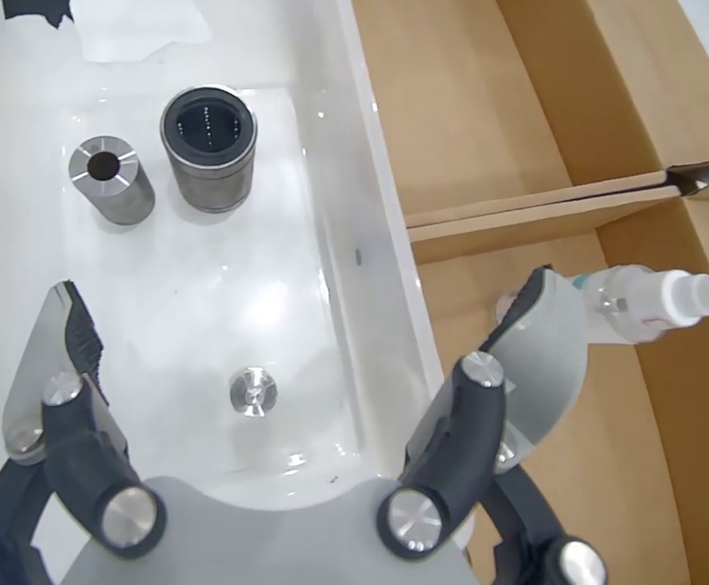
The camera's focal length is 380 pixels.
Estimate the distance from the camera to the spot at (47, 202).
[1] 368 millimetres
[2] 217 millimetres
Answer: [2] 217 millimetres
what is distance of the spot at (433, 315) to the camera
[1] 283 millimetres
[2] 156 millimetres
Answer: [1] 283 millimetres
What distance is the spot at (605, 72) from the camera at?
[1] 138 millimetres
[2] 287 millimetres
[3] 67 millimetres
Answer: [2] 287 millimetres
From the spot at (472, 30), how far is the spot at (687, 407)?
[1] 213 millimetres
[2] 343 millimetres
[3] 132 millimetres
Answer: [2] 343 millimetres
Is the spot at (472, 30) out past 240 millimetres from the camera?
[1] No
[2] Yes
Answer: [2] Yes
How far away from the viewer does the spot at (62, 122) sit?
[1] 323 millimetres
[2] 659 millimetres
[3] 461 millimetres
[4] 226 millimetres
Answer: [4] 226 millimetres
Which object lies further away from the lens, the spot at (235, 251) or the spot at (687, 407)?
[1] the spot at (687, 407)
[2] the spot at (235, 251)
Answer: [1] the spot at (687, 407)
